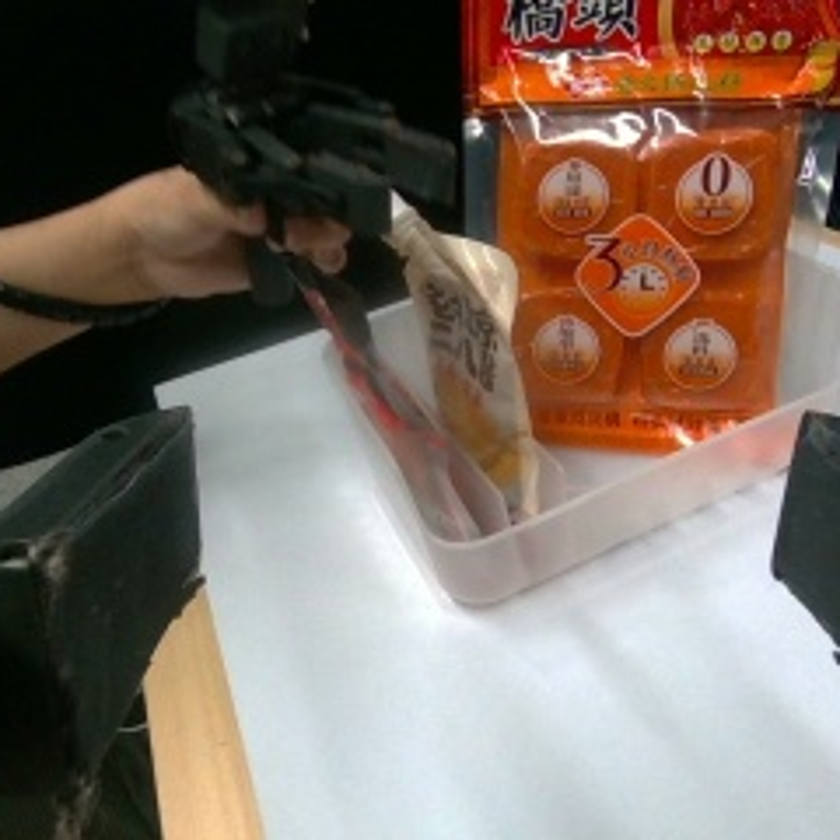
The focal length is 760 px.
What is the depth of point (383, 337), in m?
0.424
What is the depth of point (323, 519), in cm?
42.7
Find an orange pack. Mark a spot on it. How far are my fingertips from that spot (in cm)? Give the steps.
Where the fingertips would meet: at (471, 463), depth ≈ 11.2 cm
Orange pack: at (652, 106), depth ≈ 37.2 cm
Ahead = object depth − fingertip depth = 37.2 − 11.2 = 26.0 cm
Right of the fingertips ≈ 11.0 cm
Down from the fingertips ≈ -16.0 cm
Total distance = √(ahead² + right² + down²) = √(26.0² + 11.0² + (-16.0)²) = 32.4 cm
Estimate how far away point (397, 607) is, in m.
0.365
